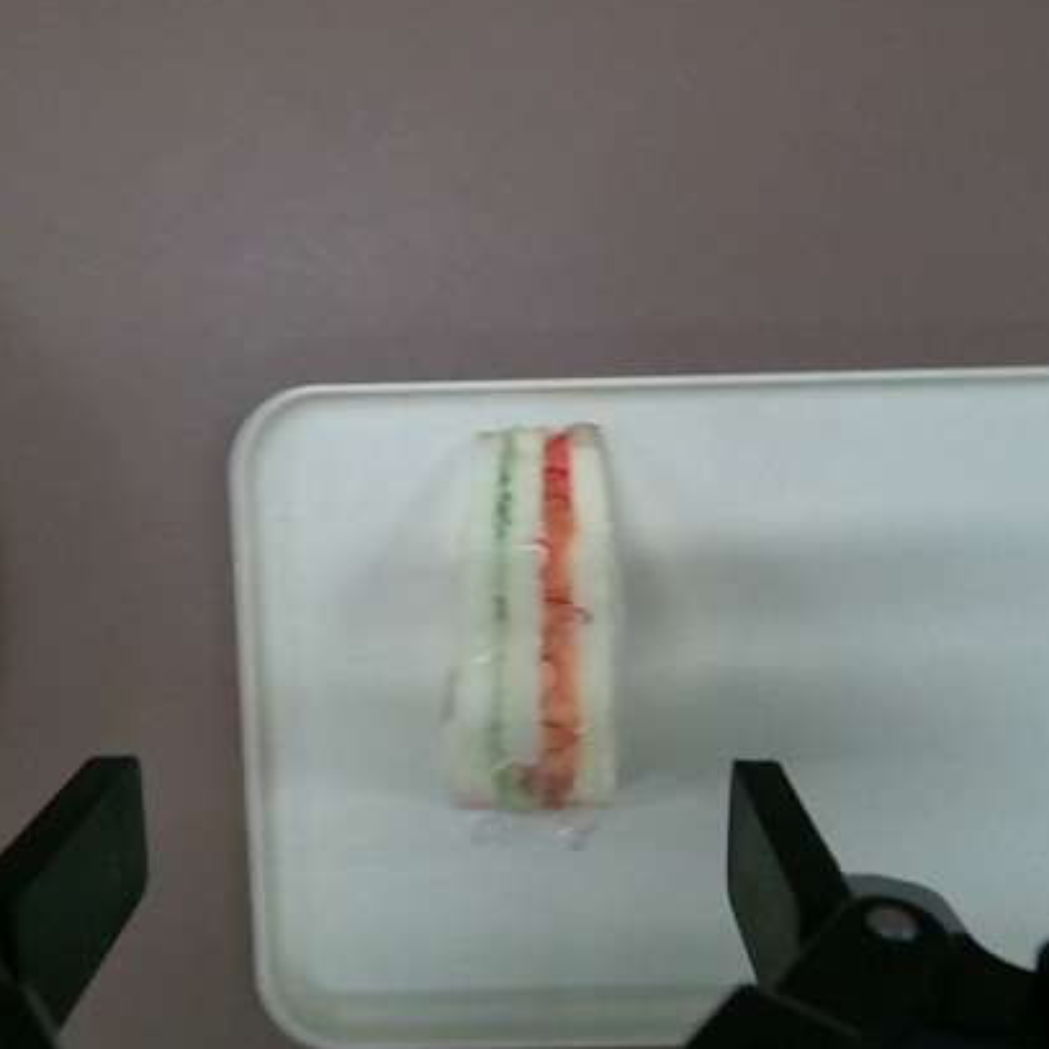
the cream tray/the sandwich closer to camera:
the sandwich
grip width for the sandwich:
52 mm
line length the sandwich located at (536, 623) to the cream tray located at (924, 646):
172 mm
